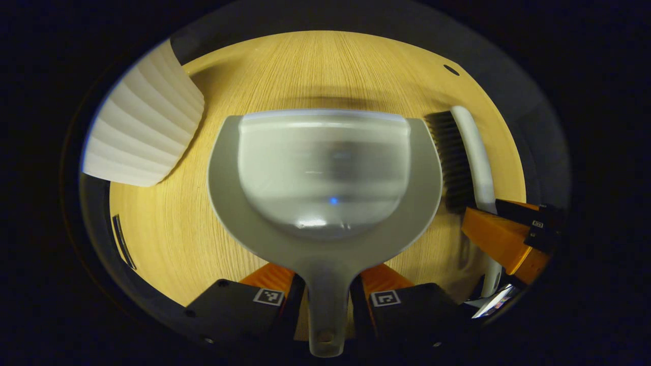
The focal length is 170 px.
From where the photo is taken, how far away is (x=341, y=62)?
0.246 m

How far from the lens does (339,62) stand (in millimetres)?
246

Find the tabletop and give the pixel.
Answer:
(173,234)

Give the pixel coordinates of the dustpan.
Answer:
[324, 173]
